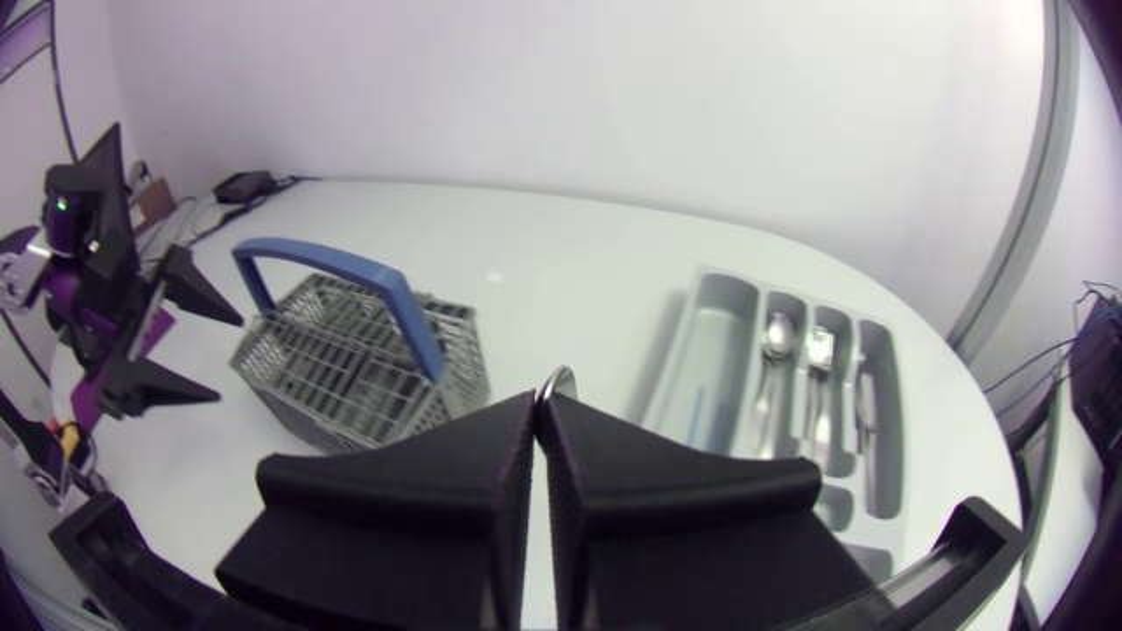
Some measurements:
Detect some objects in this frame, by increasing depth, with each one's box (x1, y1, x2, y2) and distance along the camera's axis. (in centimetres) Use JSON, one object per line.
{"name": "gray dishwasher cutlery basket", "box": [231, 238, 489, 454], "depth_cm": 29.6}
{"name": "metal fork", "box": [806, 326, 834, 471], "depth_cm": 39.8}
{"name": "gray cutlery tray", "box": [642, 266, 905, 580], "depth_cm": 39.9}

